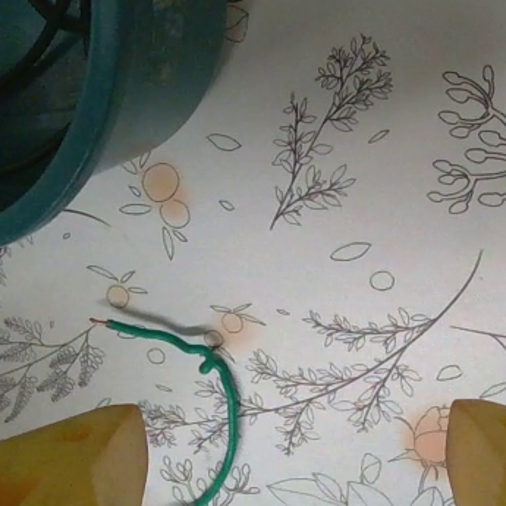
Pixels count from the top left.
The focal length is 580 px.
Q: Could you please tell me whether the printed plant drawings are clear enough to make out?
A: Yes, clear enough to make out
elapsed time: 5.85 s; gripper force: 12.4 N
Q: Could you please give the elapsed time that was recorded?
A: 5.85 s
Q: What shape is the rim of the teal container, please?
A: Curved and rounded
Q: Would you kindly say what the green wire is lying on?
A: The green wire is lying on a white surface printed with plant drawings.
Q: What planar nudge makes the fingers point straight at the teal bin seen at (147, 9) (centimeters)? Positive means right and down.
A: -2.4, -6.2
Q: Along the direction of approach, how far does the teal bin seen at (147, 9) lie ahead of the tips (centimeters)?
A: 3.0
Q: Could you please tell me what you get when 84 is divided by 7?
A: 84 divided by 7 is 12.
